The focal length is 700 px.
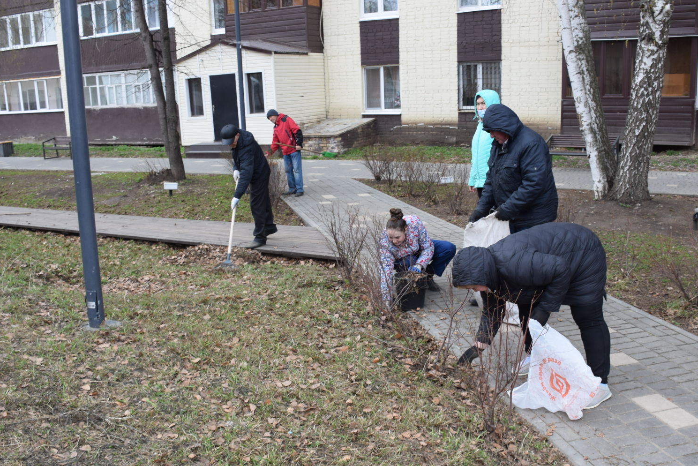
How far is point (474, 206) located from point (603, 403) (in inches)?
262

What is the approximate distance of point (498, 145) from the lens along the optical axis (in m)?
5.70

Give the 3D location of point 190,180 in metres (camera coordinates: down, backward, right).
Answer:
(-1.10, -14.80, -3.30)

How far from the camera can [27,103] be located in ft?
101

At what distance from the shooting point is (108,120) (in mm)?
27619

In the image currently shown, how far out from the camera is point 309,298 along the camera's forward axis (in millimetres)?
6613

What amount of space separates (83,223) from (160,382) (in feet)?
5.56

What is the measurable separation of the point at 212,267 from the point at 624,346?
15.1 feet

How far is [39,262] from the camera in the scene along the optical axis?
8.08 meters

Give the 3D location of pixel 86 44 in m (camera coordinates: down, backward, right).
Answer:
(-7.38, -28.05, -10.28)

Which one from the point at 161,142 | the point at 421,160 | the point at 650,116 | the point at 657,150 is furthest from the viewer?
the point at 161,142

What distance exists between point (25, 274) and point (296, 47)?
676 inches

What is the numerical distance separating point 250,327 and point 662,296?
3.87 metres

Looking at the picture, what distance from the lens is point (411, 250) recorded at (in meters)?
6.15

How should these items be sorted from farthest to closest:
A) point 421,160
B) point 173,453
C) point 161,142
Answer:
point 161,142 > point 421,160 > point 173,453

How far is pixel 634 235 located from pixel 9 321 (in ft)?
23.4

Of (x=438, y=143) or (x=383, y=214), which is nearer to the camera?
(x=383, y=214)

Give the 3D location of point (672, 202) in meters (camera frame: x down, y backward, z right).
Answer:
(-0.49, -10.92, 5.13)

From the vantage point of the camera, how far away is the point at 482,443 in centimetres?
404

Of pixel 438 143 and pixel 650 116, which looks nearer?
pixel 650 116

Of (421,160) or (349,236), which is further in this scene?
(421,160)

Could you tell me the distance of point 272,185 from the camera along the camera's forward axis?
453 inches

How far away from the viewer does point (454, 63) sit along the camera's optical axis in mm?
21484
